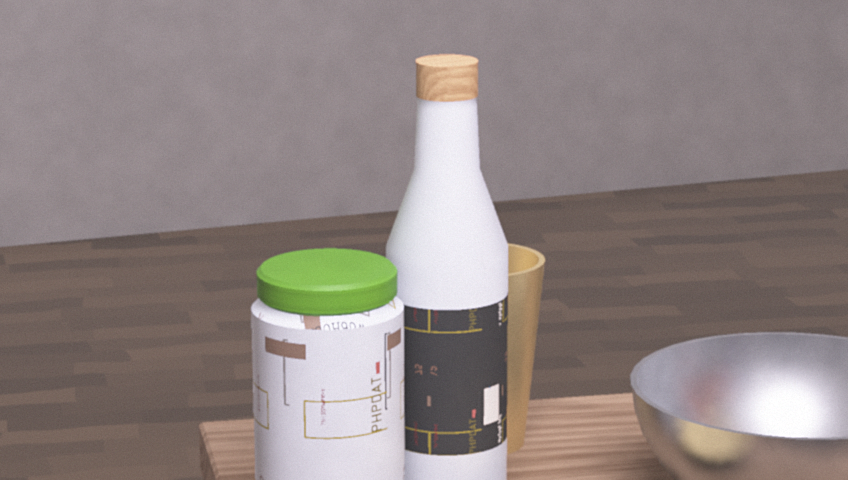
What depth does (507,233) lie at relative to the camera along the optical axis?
13.969 ft

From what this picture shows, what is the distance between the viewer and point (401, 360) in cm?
116.7

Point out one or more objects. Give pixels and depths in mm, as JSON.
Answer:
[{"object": "jar", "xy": [328, 367], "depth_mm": 1139}]

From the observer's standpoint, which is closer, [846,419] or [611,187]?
[846,419]

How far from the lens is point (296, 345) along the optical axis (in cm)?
113.8

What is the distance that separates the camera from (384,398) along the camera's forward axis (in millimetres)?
1156

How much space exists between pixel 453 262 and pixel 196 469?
2.033 m

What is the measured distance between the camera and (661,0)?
14.683ft

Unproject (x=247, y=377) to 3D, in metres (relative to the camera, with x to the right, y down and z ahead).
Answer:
(-0.254, 0.198, 3.515)

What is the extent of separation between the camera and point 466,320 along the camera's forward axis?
1.181 meters

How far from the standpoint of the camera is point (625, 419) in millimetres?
1366

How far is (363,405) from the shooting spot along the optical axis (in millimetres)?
1148

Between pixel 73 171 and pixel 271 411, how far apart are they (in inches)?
121.66

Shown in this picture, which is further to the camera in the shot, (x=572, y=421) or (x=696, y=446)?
(x=572, y=421)

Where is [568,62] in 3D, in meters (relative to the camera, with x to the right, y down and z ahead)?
(0.263, -0.323, 4.446)

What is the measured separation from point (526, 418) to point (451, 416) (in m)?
0.137

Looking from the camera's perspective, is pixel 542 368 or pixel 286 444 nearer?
pixel 286 444

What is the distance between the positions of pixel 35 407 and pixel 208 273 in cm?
68.2
